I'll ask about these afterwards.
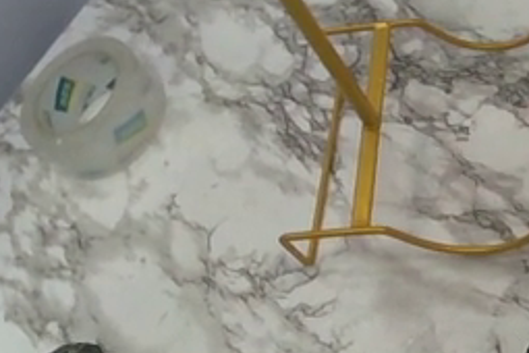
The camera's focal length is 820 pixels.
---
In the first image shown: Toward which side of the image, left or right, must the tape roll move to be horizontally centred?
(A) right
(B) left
A
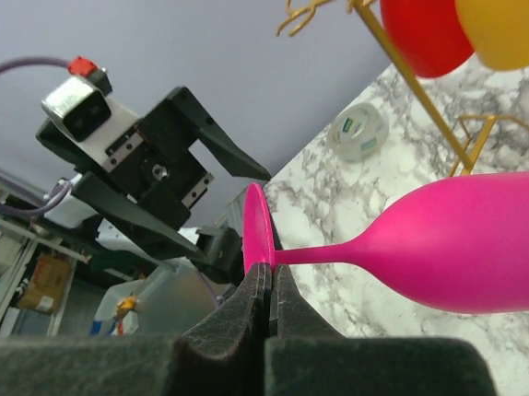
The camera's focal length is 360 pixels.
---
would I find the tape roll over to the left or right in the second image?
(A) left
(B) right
B
